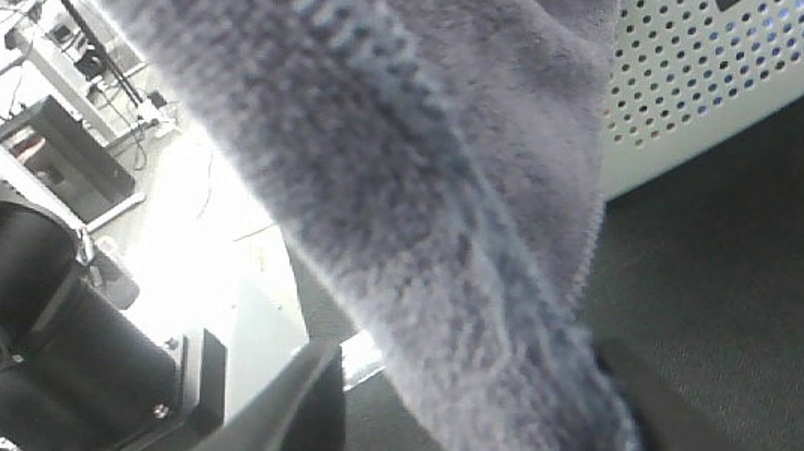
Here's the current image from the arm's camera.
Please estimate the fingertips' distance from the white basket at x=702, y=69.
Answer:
approximately 0.346 m
